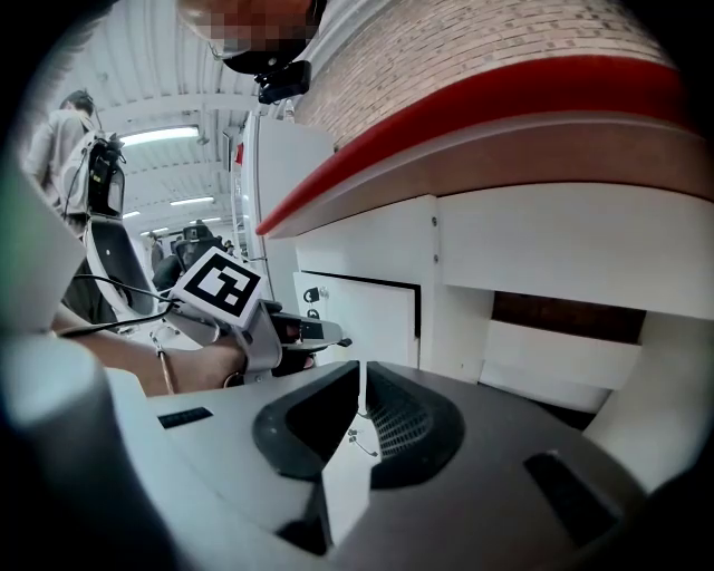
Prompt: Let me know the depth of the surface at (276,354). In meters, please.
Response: 0.128

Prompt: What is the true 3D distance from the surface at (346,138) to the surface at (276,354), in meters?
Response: 1.301

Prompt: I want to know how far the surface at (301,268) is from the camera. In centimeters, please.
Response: 38.2

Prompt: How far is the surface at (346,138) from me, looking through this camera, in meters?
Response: 0.930

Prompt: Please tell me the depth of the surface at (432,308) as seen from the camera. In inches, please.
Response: 5.7

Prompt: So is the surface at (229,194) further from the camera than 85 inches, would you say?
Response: Yes.

